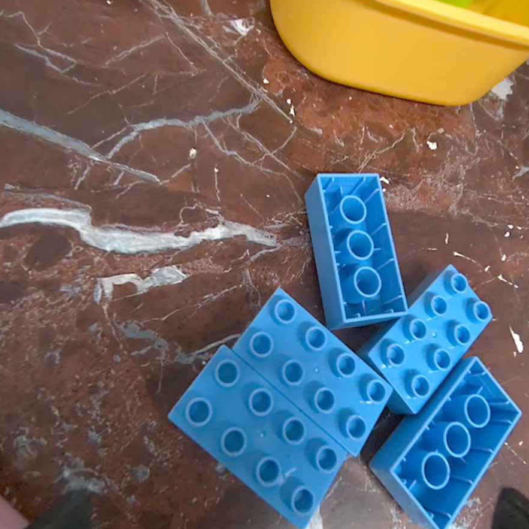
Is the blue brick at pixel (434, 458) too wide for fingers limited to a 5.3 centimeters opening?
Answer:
No
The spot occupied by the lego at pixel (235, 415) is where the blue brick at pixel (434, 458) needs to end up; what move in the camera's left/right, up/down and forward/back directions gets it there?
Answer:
8.1 centimeters left; 2.2 centimeters up; 1.8 centimeters back
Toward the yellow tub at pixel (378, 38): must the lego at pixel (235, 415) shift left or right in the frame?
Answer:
Right
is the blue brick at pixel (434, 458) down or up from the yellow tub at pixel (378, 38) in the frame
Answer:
Down
